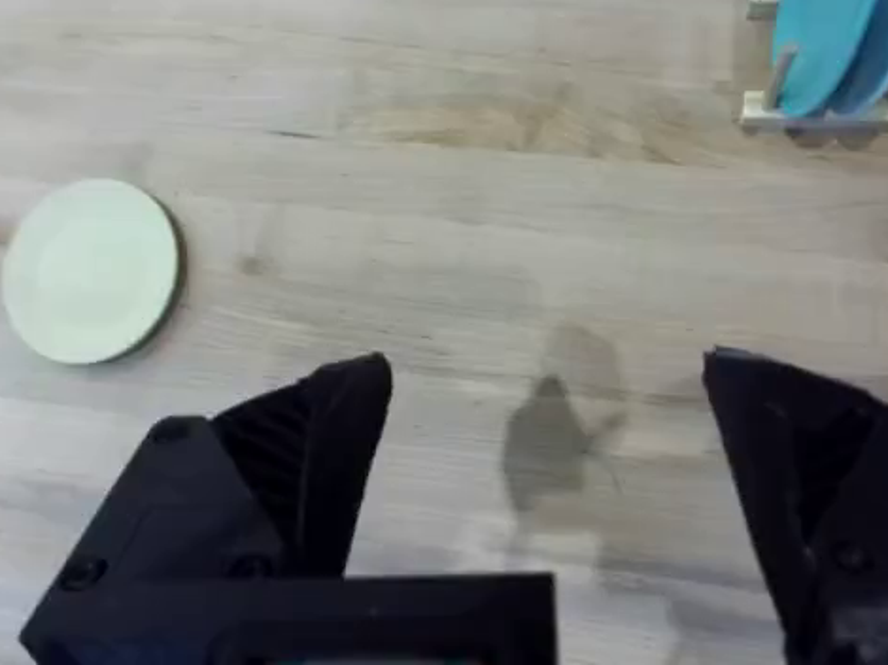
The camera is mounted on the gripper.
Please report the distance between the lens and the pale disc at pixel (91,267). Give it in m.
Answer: 0.428 m.
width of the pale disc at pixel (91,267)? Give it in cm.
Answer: 11.7 cm.
